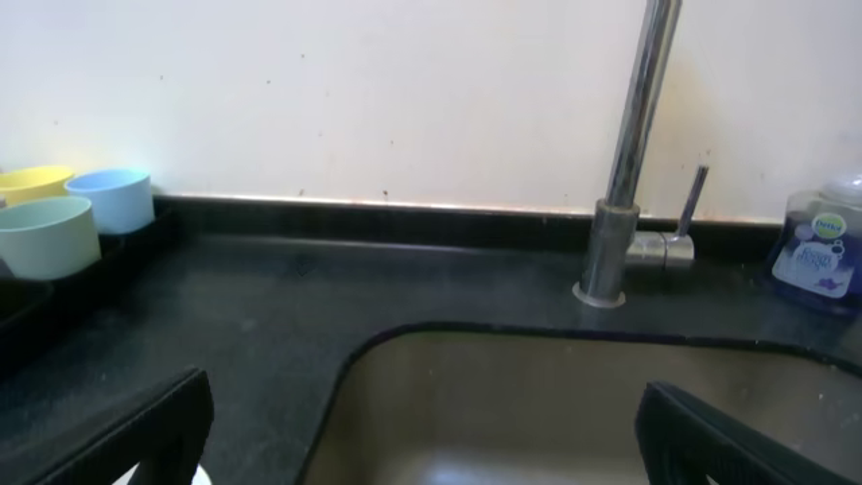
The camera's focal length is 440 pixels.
Q: You're trying to reach the faucet. Move left or right?
Options: right | left
A: right
Q: Operator check: the metal sink basin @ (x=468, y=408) left or right of TCP?
Options: right | left
A: right
Q: How far does the metal sink basin lie from the point of view of this shot?
Options: 30 centimetres | 49 centimetres
A: 30 centimetres
Q: In the wrist image, what vertical offset does the metal sink basin have from the end effector's pointing axis?
Options: down by 17 centimetres | up by 17 centimetres
A: down by 17 centimetres
